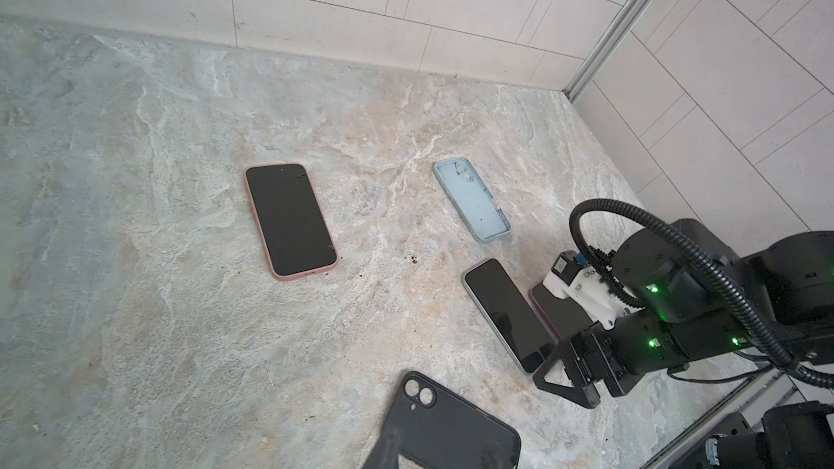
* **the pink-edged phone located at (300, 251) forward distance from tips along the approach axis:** 0.289 m
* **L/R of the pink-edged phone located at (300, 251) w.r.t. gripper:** left
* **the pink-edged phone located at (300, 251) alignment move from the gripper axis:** 0.151 m left and 0.081 m down
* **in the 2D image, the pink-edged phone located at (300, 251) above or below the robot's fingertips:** above
